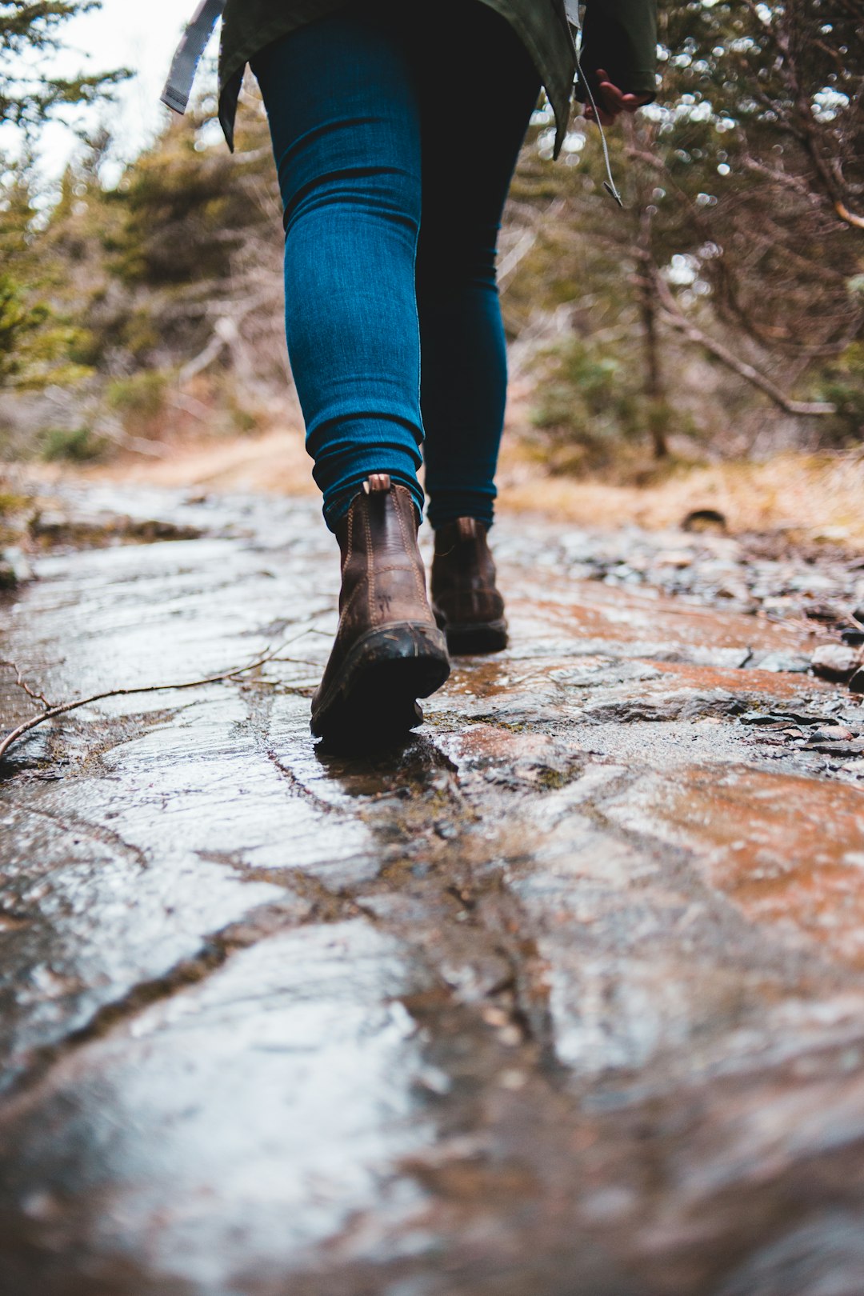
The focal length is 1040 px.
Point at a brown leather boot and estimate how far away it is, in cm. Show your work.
Pixel: (380, 624)
Edge pixels: (372, 746), (387, 476)
Span in the image = sqrt((387 - 372)**2 + (746 - 476)**2) = 270 px
Physical span ~ 26.5 cm
Distance = focal length * physical span / span in the image = 1040 * 26.5 / 270 = 102.1 cm
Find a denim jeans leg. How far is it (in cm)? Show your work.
Pixel: (350, 245)
Edge pixels: (334, 525), (338, 12)
Span in the image = sqrt((338 - 334)**2 + (525 - 12)**2) = 513 px
Physical span ~ 51.1 cm
Distance = focal length * physical span / span in the image = 1040 * 51.1 / 513 = 103.6 cm
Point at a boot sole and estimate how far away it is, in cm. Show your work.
Pixel: (382, 686)
Edge pixels: (326, 740), (439, 630)
Span in the image = sqrt((439 - 326)**2 + (740 - 630)**2) = 158 px
Physical span ~ 15.3 cm
Distance = focal length * physical span / span in the image = 1040 * 15.3 / 158 = 100.7 cm
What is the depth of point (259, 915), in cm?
76.4
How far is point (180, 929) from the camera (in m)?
0.754
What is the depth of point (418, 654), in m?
0.968
